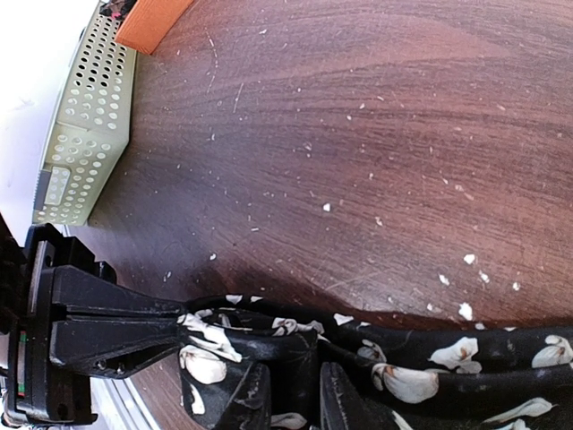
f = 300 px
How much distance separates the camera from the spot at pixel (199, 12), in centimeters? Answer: 22.8
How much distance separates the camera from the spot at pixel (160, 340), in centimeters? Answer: 11.6
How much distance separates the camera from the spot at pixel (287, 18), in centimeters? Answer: 14.5
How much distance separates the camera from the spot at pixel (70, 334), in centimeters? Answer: 9.8
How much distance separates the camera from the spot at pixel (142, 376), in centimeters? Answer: 20.2
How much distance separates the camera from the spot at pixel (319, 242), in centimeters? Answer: 11.3
